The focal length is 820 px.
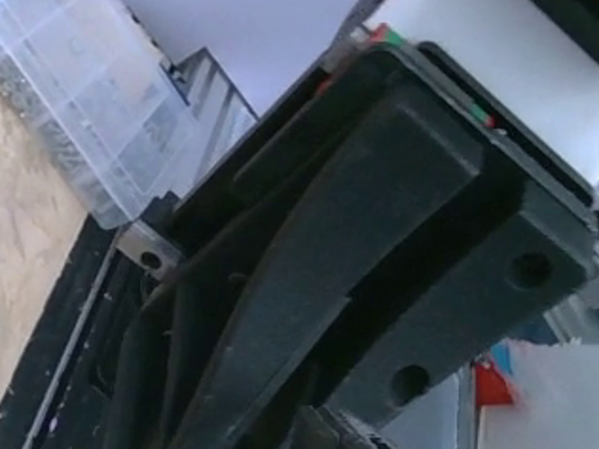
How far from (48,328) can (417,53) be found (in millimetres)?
421

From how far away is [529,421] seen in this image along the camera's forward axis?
119.94 inches

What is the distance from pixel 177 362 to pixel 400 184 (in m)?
0.063

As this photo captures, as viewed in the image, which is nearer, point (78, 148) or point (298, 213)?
point (298, 213)

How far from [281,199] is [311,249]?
0.071ft

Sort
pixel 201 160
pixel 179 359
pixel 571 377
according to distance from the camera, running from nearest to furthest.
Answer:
1. pixel 179 359
2. pixel 201 160
3. pixel 571 377

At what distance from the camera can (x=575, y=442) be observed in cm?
291.2

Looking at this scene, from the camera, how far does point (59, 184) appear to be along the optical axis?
58.3 cm

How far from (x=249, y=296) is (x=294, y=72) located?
2.223ft

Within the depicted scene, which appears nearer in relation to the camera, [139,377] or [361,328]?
[361,328]

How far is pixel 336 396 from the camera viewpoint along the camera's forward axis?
16.8 centimetres

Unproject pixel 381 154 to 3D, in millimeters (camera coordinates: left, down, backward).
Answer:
(-14, -13, -157)

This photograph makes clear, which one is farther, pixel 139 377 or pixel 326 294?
pixel 139 377

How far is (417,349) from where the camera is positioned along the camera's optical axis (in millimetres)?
169

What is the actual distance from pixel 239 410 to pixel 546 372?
3.181 m

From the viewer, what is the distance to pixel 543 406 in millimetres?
3069

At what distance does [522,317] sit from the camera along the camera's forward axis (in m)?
0.169

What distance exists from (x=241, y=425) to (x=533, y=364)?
10.507 feet

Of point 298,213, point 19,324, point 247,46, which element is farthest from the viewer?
point 247,46

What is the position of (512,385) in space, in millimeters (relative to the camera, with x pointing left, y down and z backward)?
(-769, 598, -3161)

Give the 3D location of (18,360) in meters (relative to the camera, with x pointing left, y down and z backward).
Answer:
(0.179, 0.086, -0.496)

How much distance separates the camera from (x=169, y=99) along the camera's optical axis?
0.666 meters

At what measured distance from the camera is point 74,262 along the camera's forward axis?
1.868 ft
